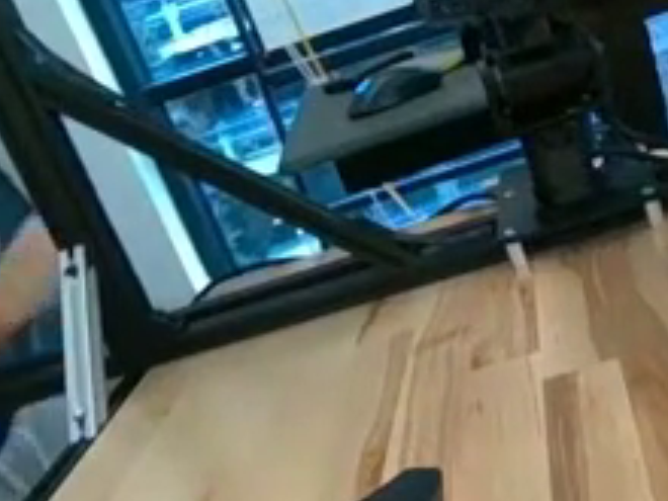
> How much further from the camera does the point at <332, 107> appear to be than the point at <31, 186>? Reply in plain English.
From the viewpoint, the point at <332, 107> is farther than the point at <31, 186> by approximately 51.6 centimetres.
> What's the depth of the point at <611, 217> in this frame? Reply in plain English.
The estimated depth of the point at <611, 217> from the camera is 71.8 centimetres.
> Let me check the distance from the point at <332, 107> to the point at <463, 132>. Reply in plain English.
From the point at <332, 107> to the point at <463, 132> it is 24.5 centimetres.
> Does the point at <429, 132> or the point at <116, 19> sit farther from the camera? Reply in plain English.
Between the point at <116, 19> and the point at <429, 132>, the one that lies farther from the camera is the point at <116, 19>.
